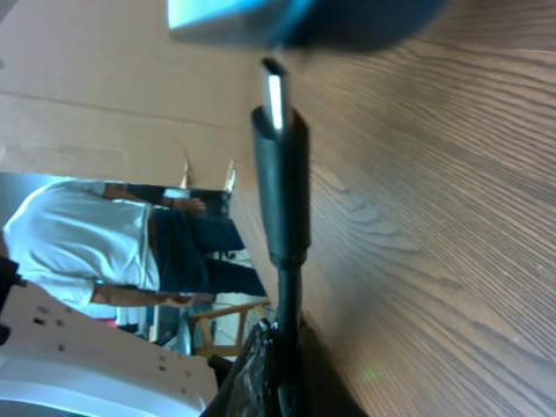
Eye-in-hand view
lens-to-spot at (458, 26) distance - 287 mm
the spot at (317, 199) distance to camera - 495 mm
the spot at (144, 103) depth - 758 mm
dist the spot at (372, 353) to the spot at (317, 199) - 204 mm
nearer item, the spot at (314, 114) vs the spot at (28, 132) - the spot at (314, 114)
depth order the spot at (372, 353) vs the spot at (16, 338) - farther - the spot at (372, 353)
